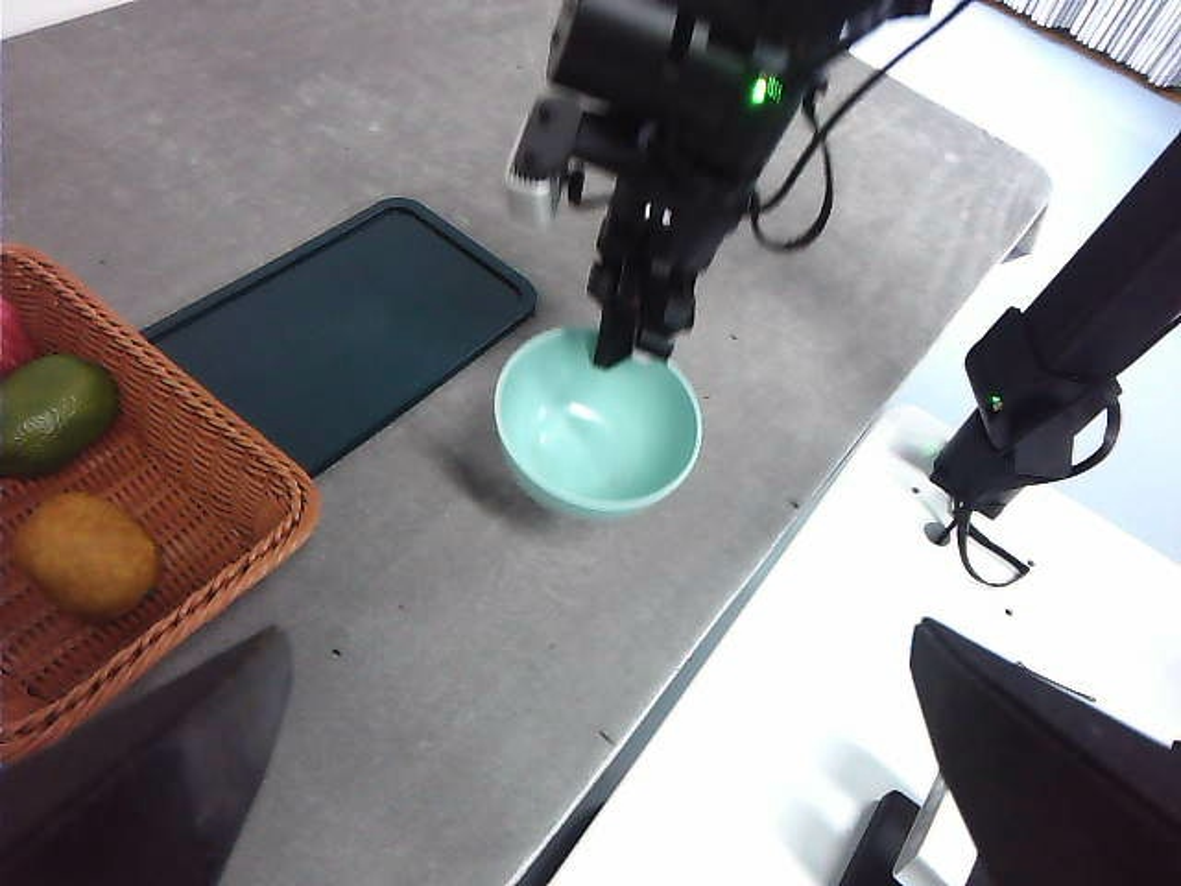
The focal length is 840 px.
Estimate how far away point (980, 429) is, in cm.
58.4
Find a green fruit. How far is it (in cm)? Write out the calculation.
Location: (59, 401)
Edge pixels: (59, 355), (59, 466)
Apparent size = 466 − 355 = 111 px
Actual size ≈ 6.3 cm
Distance from the camera = focal length × actual size ÷ apparent size = 840 × 6.3 ÷ 111 = 47.7 cm
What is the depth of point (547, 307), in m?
0.668
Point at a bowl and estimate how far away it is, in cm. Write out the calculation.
Location: (600, 442)
Edge pixels: (496, 389), (691, 468)
Apparent size = √((691 − 496)² + (468 − 389)²) = 210 px
Actual size ≈ 12.8 cm
Distance from the camera = focal length × actual size ÷ apparent size = 840 × 12.8 ÷ 210 = 51.2 cm
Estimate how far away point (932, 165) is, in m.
0.908
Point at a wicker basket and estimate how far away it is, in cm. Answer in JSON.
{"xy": [227, 506], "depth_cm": 49.1}
